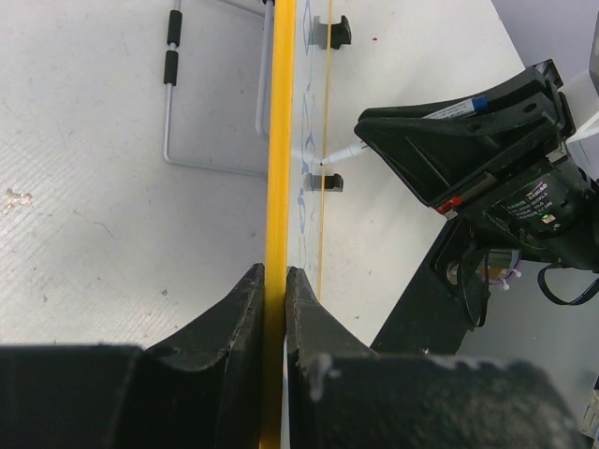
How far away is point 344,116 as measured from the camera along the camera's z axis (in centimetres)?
43.3

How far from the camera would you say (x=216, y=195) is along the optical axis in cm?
35.8

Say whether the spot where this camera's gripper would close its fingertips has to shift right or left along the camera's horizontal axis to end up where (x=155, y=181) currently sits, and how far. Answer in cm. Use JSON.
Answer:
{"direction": "left", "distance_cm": 11.0}

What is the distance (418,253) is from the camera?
19.47 inches

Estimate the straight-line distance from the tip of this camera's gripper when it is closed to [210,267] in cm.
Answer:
22.0

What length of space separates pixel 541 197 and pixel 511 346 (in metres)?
0.409

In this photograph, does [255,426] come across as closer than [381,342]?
Yes

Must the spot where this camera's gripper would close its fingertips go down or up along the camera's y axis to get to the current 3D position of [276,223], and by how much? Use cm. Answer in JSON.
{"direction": "up", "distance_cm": 1.9}

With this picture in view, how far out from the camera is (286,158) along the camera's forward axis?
0.388ft

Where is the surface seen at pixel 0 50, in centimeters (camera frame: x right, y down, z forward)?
(-20.7, -12.1, 27.4)

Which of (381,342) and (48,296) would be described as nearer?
(48,296)

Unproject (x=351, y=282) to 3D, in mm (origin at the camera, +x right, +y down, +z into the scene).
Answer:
(56, 62, 440)

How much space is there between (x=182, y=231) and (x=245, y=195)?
66 mm

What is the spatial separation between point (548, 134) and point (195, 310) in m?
0.291

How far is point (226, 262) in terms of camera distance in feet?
1.194

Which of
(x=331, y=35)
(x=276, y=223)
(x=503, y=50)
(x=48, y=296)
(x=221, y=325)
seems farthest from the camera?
(x=503, y=50)

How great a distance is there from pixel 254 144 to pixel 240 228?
7.9 cm

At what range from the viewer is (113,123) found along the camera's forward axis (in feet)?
1.028

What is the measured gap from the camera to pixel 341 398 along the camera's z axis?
0.031 metres

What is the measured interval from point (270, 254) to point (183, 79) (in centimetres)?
27.5

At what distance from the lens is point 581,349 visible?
2.350ft

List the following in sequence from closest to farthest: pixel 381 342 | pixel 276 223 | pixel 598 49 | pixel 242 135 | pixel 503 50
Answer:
pixel 276 223 → pixel 598 49 → pixel 242 135 → pixel 381 342 → pixel 503 50

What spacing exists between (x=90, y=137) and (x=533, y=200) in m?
0.324

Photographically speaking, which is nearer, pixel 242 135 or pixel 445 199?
pixel 445 199

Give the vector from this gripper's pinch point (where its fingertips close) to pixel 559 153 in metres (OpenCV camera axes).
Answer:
(0.158, -0.060, 0.087)

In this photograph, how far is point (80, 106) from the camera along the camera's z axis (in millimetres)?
301

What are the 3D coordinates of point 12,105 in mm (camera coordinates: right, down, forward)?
(-202, -84, 278)
